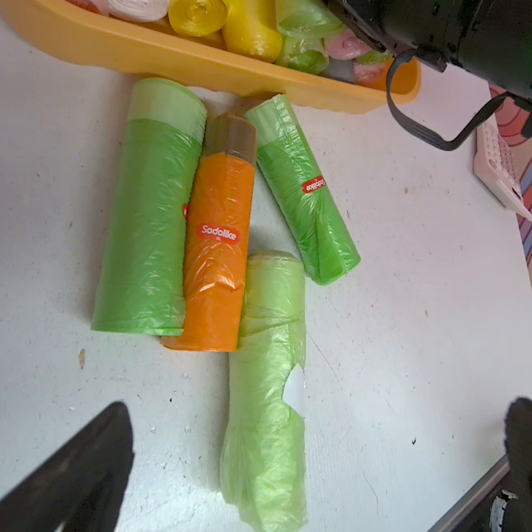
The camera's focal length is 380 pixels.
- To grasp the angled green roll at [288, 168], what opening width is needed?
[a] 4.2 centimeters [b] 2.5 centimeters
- a
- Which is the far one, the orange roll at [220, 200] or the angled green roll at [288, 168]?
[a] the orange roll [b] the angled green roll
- b
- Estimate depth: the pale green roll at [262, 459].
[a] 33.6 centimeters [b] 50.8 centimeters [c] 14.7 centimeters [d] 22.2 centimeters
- d
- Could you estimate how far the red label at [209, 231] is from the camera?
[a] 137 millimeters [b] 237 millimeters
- b
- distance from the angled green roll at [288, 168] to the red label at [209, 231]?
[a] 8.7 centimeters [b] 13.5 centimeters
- a
